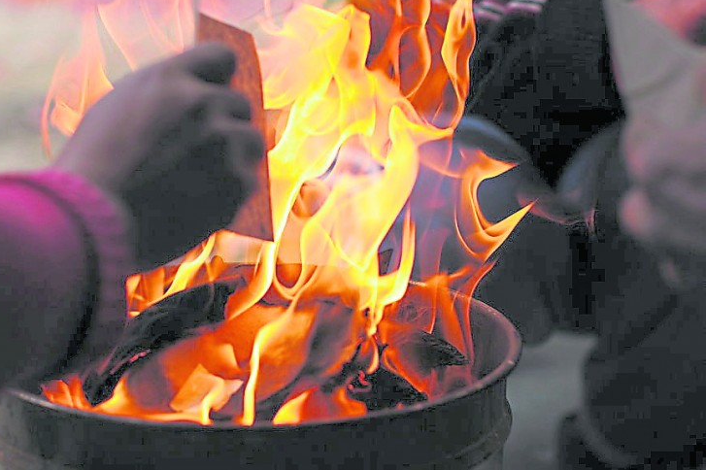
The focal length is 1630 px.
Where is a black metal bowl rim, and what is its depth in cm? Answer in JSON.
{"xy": [271, 427], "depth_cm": 75.6}
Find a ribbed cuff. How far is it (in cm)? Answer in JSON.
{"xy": [100, 258], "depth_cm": 71.2}
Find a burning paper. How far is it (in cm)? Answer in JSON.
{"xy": [252, 90], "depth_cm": 84.3}
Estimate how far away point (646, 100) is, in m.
0.743
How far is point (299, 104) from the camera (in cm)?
96.4
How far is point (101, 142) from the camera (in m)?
0.746
